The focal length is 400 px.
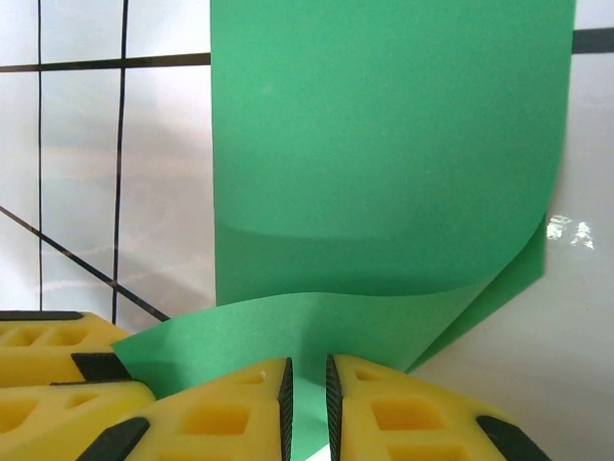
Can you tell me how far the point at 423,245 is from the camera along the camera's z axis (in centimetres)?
8.9

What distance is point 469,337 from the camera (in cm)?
8.5

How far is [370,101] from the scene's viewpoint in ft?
0.310

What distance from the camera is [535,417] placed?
0.078 m

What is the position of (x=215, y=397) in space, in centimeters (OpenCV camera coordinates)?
(-1.6, 3.0, 7.0)

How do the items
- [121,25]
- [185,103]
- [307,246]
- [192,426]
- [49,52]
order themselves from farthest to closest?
1. [49,52]
2. [121,25]
3. [185,103]
4. [307,246]
5. [192,426]

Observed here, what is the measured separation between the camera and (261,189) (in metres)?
0.120

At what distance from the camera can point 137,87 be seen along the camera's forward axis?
160 mm

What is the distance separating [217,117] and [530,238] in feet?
0.324

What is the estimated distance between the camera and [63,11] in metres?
0.199

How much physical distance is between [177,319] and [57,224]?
173mm

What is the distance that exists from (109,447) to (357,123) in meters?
0.081

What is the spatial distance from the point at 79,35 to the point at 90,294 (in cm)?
13.0

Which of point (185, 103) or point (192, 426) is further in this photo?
point (185, 103)

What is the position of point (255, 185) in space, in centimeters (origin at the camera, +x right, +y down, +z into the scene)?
(-1.6, -1.4, 12.1)

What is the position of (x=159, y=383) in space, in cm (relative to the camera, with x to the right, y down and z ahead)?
(-3.9, 4.0, 10.3)

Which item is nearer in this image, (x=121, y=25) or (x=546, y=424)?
(x=546, y=424)

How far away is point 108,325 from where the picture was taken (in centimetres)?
12.0

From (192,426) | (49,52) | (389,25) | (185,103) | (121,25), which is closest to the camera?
(192,426)

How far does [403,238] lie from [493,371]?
0.109 feet

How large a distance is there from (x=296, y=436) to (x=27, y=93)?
0.852ft

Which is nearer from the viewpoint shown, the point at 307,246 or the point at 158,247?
the point at 307,246

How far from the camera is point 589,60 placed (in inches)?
2.68
